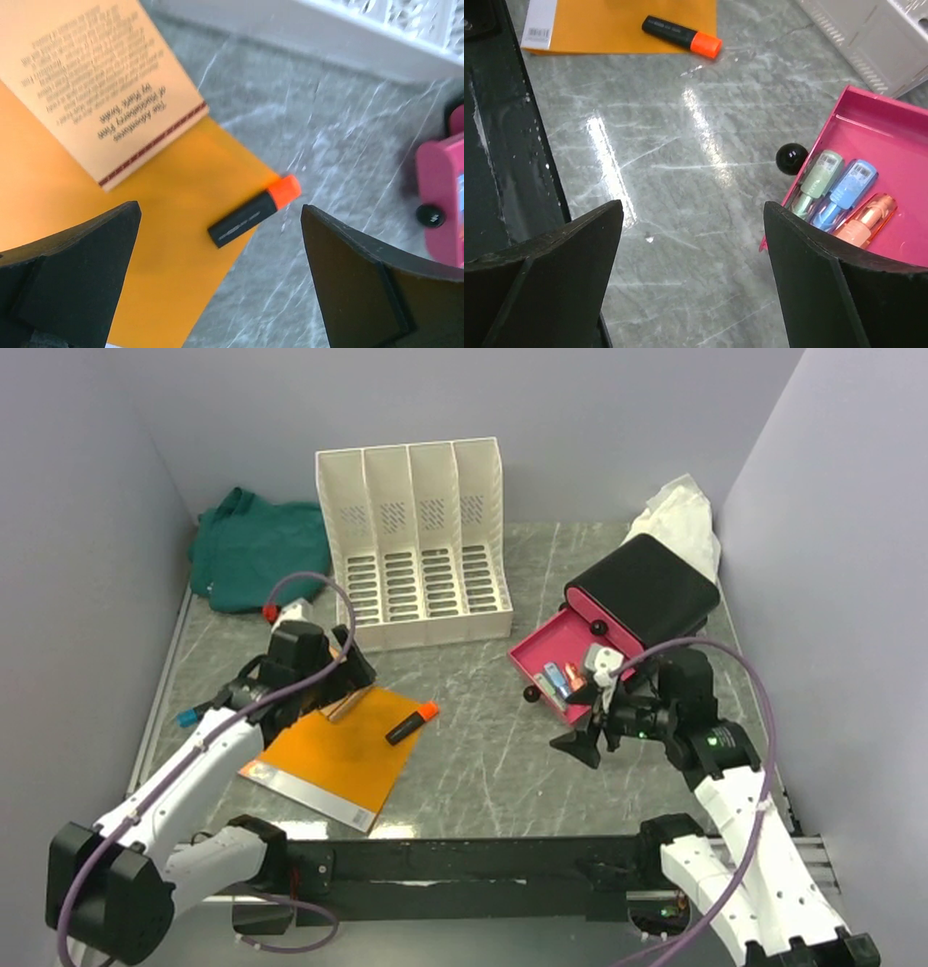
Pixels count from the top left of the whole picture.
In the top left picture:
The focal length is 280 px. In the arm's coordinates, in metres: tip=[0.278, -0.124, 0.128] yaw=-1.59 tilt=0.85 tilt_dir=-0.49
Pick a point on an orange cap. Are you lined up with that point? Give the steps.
Orange cap: at (285, 190)
Going straight down, the gripper lands at: (165, 178)
Gap right in the image: about 0.118 m
Gap up in the image: about -0.017 m
Image right, in the arm's axes = (cos(yaw), sin(yaw)) = (cos(-1.59), sin(-1.59)) = (-0.019, -1.000)
Image up, in the arm's axes = (-sin(yaw), cos(yaw)) = (1.000, -0.019)
Move = gap right * image right + gap up * image up = 0.118 * (-0.019, -1.000) + (-0.017) * (1.000, -0.019) = (-0.019, -0.118) m
New position = tip + move = (0.278, -0.124) + (-0.019, -0.118) = (0.259, -0.242) m
Length of the move = sqrt((-0.019)^2 + (-0.118)^2) = 0.120 m
Lined up (within 0.02 m)? 0.120 >= 0.02, so no
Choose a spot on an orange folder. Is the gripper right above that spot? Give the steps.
Orange folder: at (146, 225)
Going straight down, the gripper lands at: (165, 178)
Gap right in the image: about -0.019 m
Gap up in the image: about -0.041 m
Image right, in the arm's axes = (cos(yaw), sin(yaw)) = (cos(-1.59), sin(-1.59)) = (-0.019, -1.000)
Image up, in the arm's axes = (-sin(yaw), cos(yaw)) = (1.000, -0.019)
Move = gap right * image right + gap up * image up = -0.019 * (-0.019, -1.000) + (-0.041) * (1.000, -0.019) = (-0.041, 0.020) m
New position = tip + move = (0.278, -0.124) + (-0.041, 0.020) = (0.237, -0.104) m
Length of the move = sqrt((-0.041)^2 + 0.020^2) = 0.046 m
Lined up (within 0.02 m)? 0.046 >= 0.02, so no
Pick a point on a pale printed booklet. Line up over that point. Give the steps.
Pale printed booklet: at (95, 81)
Going straight down, the gripper lands at: (165, 178)
Gap right in the image: about -0.054 m
Gap up in the image: about 0.077 m
Image right, in the arm's axes = (cos(yaw), sin(yaw)) = (cos(-1.59), sin(-1.59)) = (-0.019, -1.000)
Image up, in the arm's axes = (-sin(yaw), cos(yaw)) = (1.000, -0.019)
Move = gap right * image right + gap up * image up = -0.054 * (-0.019, -1.000) + 0.077 * (1.000, -0.019) = (0.078, 0.053) m
New position = tip + move = (0.278, -0.124) + (0.078, 0.053) = (0.356, -0.071) m
Length of the move = sqrt(0.078^2 + 0.053^2) = 0.094 m
Lined up before the move (within 0.02 m)? 0.094 >= 0.02, so no
